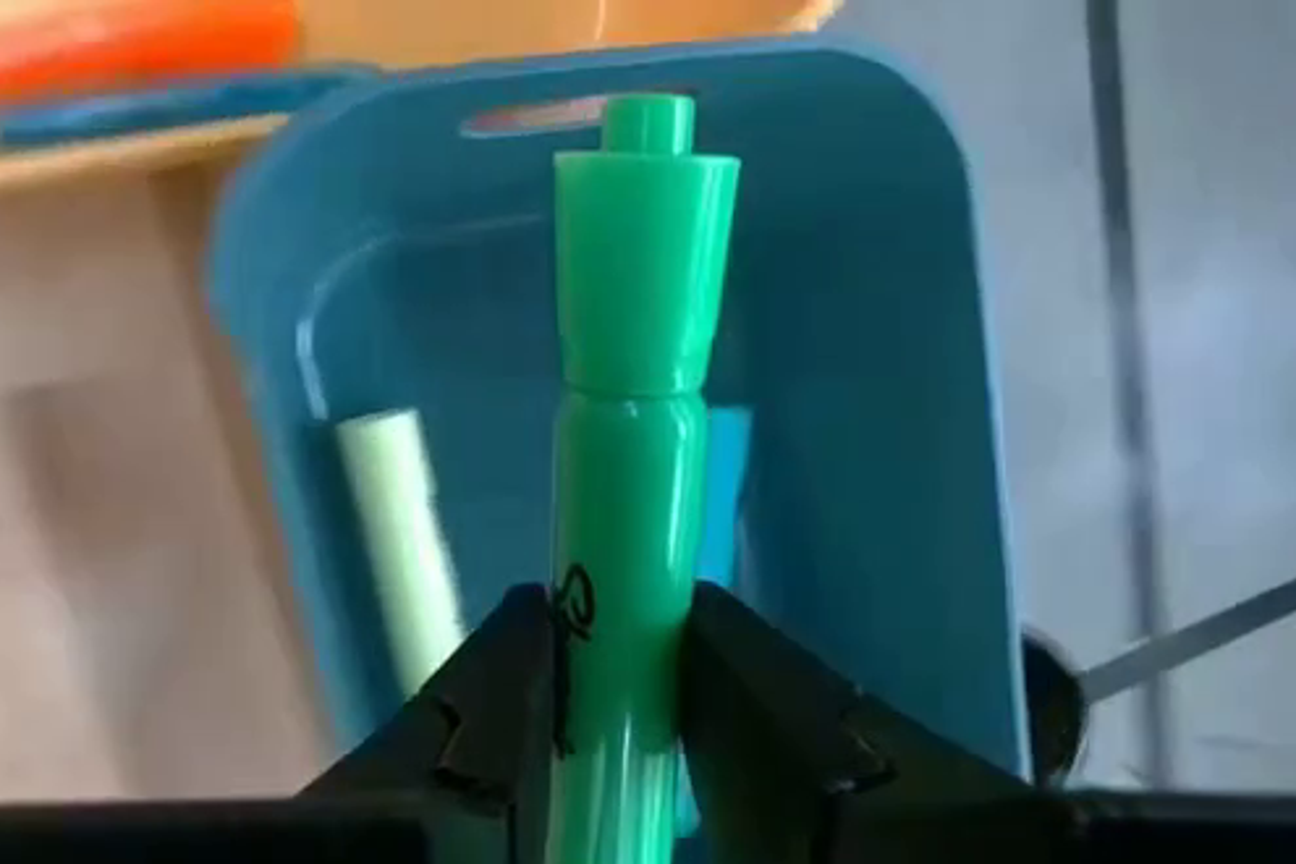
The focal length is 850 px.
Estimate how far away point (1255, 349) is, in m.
1.38
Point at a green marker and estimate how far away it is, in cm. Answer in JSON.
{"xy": [642, 195], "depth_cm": 8.1}
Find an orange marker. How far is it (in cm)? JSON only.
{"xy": [153, 40], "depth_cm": 17.8}
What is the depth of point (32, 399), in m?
0.19
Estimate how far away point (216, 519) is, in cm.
20.2
